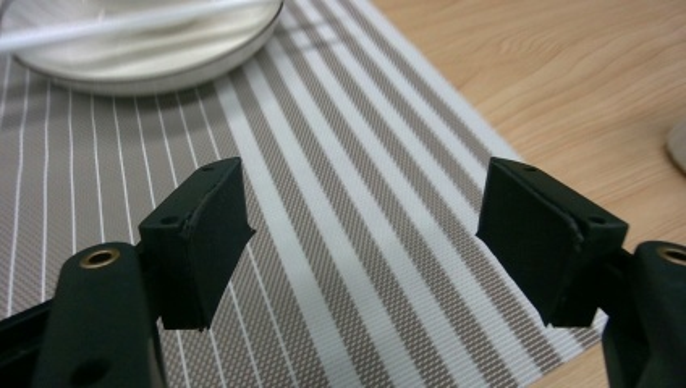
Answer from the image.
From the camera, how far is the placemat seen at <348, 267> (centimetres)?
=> 16.6
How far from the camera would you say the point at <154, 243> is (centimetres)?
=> 7.3
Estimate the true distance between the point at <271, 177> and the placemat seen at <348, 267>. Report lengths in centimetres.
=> 6.8
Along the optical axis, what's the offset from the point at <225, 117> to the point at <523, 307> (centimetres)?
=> -6.4
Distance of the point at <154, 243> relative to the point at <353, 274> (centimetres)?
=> 10.5
